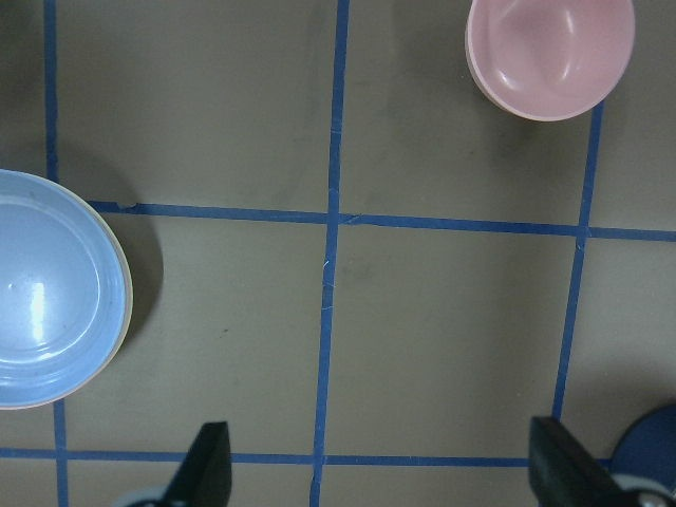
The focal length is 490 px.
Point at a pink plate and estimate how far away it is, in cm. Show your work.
Position in the image: (545, 58)
Edge pixels: (468, 60), (628, 60)
Size in the image = 628 - 468 = 160 px
Physical size ≈ 13.1 cm
Distance from the camera = focal length × physical size / size in the image = 490 × 13.1 / 160 = 40.1 cm
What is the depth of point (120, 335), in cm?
42.0
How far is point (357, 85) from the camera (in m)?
0.434
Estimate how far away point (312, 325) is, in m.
0.465
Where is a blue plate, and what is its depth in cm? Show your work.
Position in the image: (64, 269)
Edge pixels: (66, 189), (66, 394)
Size in the image = 394 - 189 = 205 px
Physical size ≈ 17.6 cm
Distance from the camera = focal length × physical size / size in the image = 490 × 17.6 / 205 = 42.1 cm
